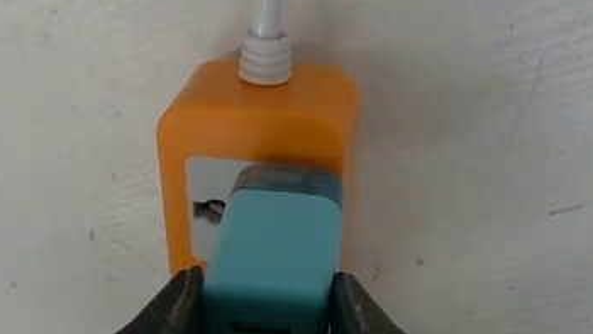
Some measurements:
<question>With pixel rows counted downward from the top edge, which has the smaller row number, the orange socket strip or the teal plug?</question>
<answer>The orange socket strip.</answer>
<question>If the photo were a map with north at the top, would the orange socket strip be north of the teal plug?</question>
<answer>Yes.</answer>
